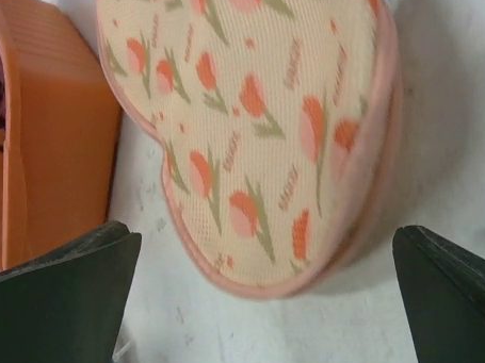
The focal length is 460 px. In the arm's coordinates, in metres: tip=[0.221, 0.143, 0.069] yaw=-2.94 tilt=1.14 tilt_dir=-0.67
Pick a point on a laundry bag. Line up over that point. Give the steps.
Laundry bag: pixel (246, 25)
Where the gripper would land: (357, 214)
Error right in the image ≈ -0.065 m
Error up in the image ≈ 0.080 m
Image right, in the arm's axes = (cos(yaw), sin(yaw)) = (cos(-2.94), sin(-2.94)) = (-0.980, -0.200)
Image up, in the arm's axes = (-sin(yaw), cos(yaw)) = (0.200, -0.980)
Move = error right · image right + error up · image up = -0.065 · (-0.980, -0.200) + 0.080 · (0.200, -0.980) = (0.080, -0.065) m
New position = tip + move = (0.221, 0.143) + (0.080, -0.065) = (0.301, 0.078) m
Distance to move = √(0.080² + (-0.065)²) = 0.103 m
Lined up before moving (within 0.02 m)? 0.103 ≥ 0.02, so no
